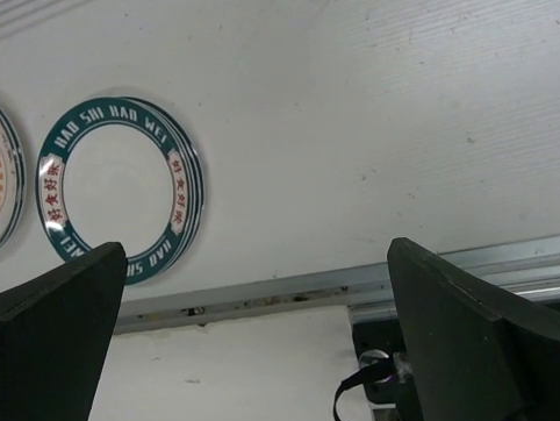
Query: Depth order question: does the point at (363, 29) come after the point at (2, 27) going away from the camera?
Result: No.
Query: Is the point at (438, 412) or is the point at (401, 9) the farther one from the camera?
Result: The point at (401, 9).
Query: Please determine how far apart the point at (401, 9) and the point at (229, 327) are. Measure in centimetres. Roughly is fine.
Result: 32cm.
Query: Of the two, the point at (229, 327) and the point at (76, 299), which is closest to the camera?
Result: The point at (76, 299).
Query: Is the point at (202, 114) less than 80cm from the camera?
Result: Yes.
